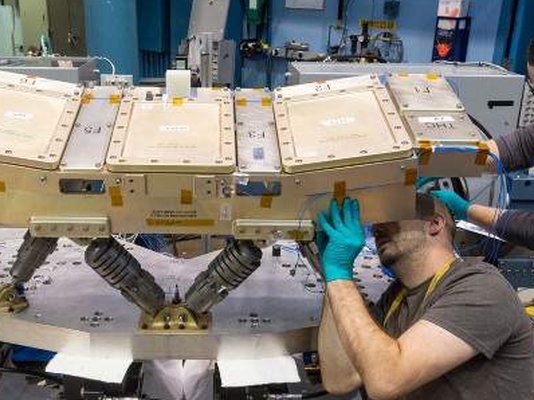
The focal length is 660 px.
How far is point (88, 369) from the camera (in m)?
1.61
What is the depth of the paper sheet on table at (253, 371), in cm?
160.6
